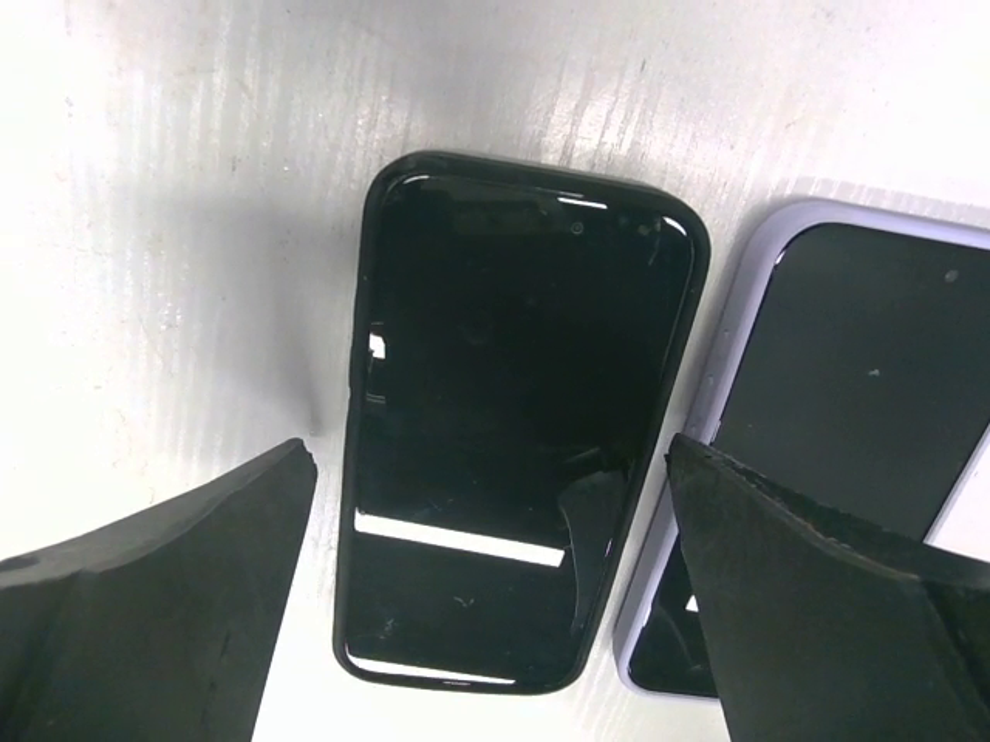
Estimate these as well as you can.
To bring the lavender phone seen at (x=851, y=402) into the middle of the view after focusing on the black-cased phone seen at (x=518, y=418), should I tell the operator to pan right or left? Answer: right
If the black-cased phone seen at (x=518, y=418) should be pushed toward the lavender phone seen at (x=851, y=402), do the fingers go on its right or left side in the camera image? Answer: left
